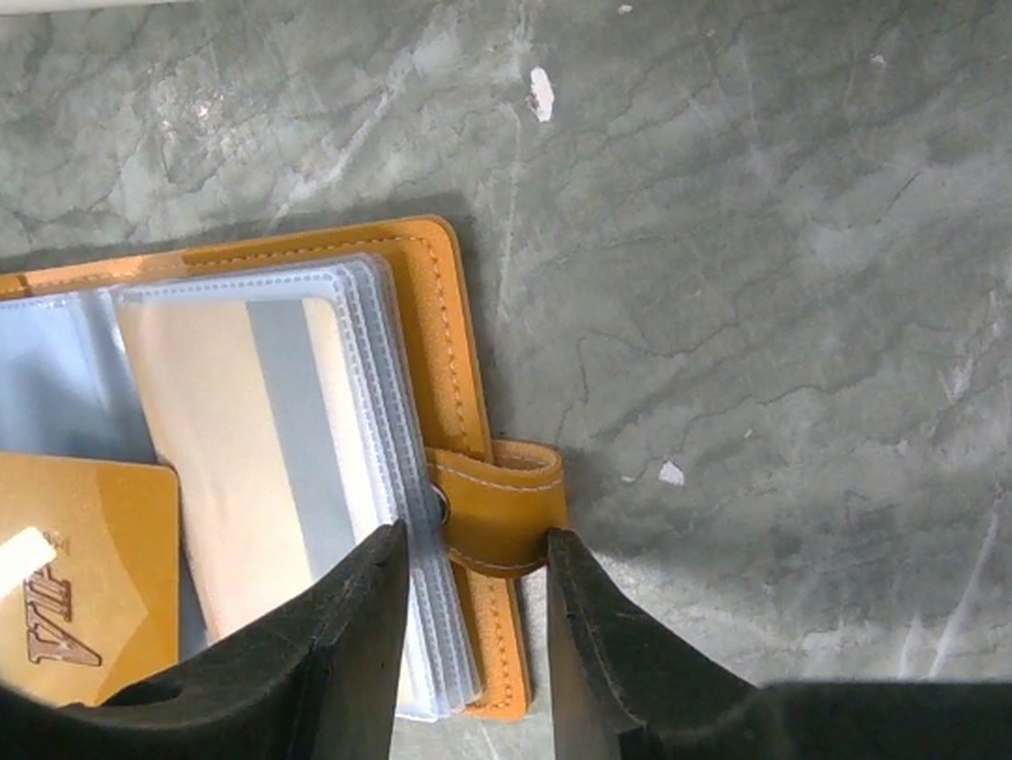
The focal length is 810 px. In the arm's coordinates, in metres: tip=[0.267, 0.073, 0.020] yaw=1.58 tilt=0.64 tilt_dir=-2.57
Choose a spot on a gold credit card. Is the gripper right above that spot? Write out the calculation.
Gold credit card: pixel (43, 571)
Going straight down, the gripper lands at: (475, 547)
Gap right in the picture ≈ -0.094 m
Gap up in the picture ≈ -0.016 m
Picture right, in the arm's axes = (cos(yaw), sin(yaw)) = (cos(1.58), sin(1.58)) = (-0.009, 1.000)
Picture up, in the arm's axes = (-sin(yaw), cos(yaw)) = (-1.000, -0.009)
Move = gap right * picture right + gap up * picture up = -0.094 * (-0.009, 1.000) + (-0.016) * (-1.000, -0.009) = (0.017, -0.094) m
Target = tip + move = (0.267, 0.073) + (0.017, -0.094) = (0.284, -0.021) m
Distance to move = sqrt(0.017^2 + (-0.094)^2) = 0.096 m
Lined up (within 0.02 m)? 0.096 >= 0.02, so no
